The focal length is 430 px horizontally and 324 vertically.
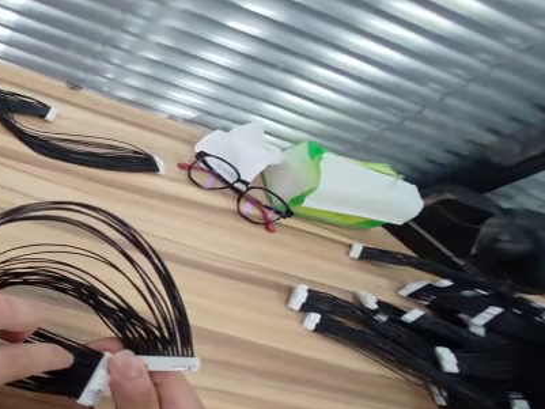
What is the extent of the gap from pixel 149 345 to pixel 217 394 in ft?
0.552

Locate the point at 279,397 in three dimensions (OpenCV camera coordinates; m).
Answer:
(0.013, 0.196, 0.367)

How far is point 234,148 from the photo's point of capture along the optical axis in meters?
0.542

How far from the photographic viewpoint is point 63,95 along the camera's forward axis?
466 mm

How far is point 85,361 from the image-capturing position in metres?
0.177

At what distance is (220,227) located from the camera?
18.84 inches

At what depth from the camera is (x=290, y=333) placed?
16.62 inches

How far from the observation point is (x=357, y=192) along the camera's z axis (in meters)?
0.611

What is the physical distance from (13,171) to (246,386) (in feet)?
0.979

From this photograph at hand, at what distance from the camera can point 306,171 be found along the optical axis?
56.1cm

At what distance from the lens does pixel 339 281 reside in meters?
0.542

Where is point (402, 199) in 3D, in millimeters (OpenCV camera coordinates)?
(121, -3, 621)

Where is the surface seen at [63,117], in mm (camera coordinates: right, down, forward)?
(-191, -128, 433)

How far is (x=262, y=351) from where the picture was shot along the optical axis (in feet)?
1.264
